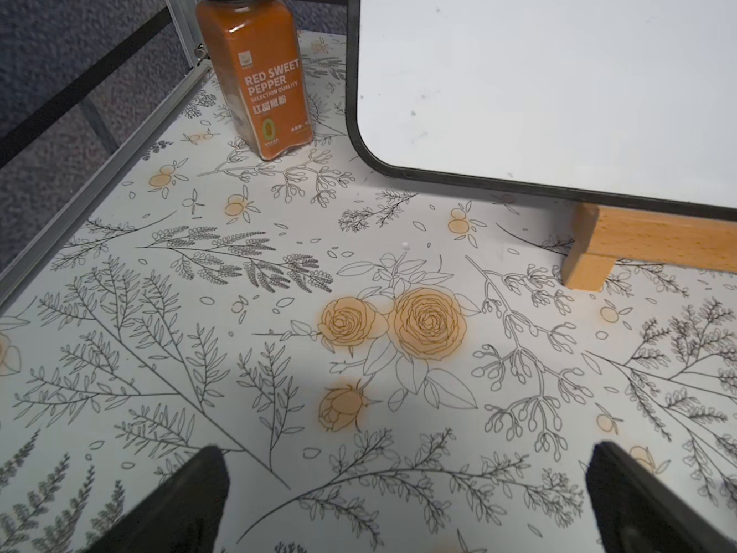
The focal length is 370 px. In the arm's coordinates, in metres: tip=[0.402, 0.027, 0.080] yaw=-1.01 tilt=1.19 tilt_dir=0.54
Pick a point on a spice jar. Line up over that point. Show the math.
Spice jar: pixel (257, 62)
Going straight down, the gripper lands at: (396, 505)
Gap right in the image ≈ -0.081 m
Gap up in the image ≈ 0.188 m
Image right, in the arm's axes = (cos(yaw), sin(yaw)) = (cos(-1.01), sin(-1.01)) = (0.532, -0.847)
Image up, in the arm's axes = (-sin(yaw), cos(yaw)) = (0.847, 0.532)
Move = gap right × image right + gap up × image up = -0.081 × (0.532, -0.847) + 0.188 × (0.847, 0.532) = (0.116, 0.169) m
Target = tip + move = (0.402, 0.027) + (0.116, 0.169) = (0.518, 0.196) m
Length of the move = √(0.116² + 0.169²) = 0.205 m
Already lined up (within 0.02 m)? 0.205 ≥ 0.02, so no
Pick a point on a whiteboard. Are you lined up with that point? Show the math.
Whiteboard: pixel (643, 62)
Going straight down, the gripper lands at: (396, 505)
Gap right in the image ≈ 0.097 m
Gap up in the image ≈ 0.129 m
Image right, in the arm's axes = (cos(yaw), sin(yaw)) = (cos(-1.01), sin(-1.01)) = (0.532, -0.847)
Image up, in the arm's axes = (-sin(yaw), cos(yaw)) = (0.847, 0.532)
Move = gap right × image right + gap up × image up = 0.097 × (0.532, -0.847) + 0.129 × (0.847, 0.532) = (0.161, -0.014) m
Target = tip + move = (0.402, 0.027) + (0.161, -0.014) = (0.563, 0.013) m
Length of the move = √(0.161² + (-0.014)²) = 0.162 m
Lined up (within 0.02 m)? 0.162 ≥ 0.02, so no
